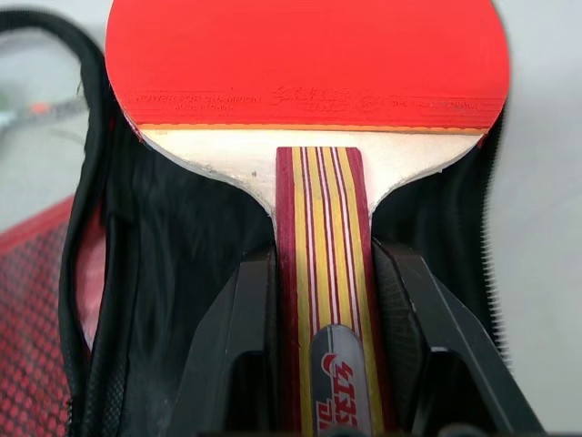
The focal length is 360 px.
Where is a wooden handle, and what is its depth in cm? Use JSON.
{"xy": [324, 240], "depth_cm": 8.8}
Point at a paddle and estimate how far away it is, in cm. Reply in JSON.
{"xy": [316, 105], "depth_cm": 11.4}
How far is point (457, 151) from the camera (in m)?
0.111
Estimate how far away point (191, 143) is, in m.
0.108
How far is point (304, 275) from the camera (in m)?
0.083
